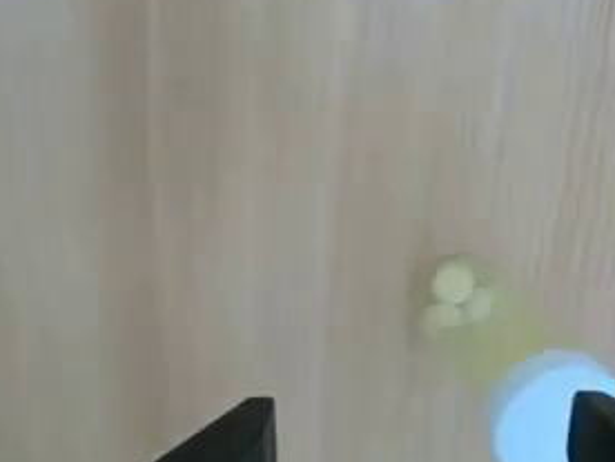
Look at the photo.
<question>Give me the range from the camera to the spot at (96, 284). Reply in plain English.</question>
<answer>Looking through the camera, the spot at (96, 284) is about 6.8 inches away.</answer>
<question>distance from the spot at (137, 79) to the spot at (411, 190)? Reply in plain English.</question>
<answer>The actual distance between the spot at (137, 79) and the spot at (411, 190) is close to 2.7 inches.</answer>
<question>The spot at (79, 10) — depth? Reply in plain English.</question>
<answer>From where the picture was taken, the spot at (79, 10) is about 6.1 inches away.</answer>
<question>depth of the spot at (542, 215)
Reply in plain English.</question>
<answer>The camera sees the spot at (542, 215) at a depth of 7.3 inches.</answer>
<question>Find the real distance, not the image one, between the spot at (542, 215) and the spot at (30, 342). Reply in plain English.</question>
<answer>Between the spot at (542, 215) and the spot at (30, 342), the distance is 5.2 inches.</answer>
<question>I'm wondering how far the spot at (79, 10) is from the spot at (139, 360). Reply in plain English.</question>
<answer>The direct distance between the spot at (139, 360) and the spot at (79, 10) works out to 3.2 inches.</answer>
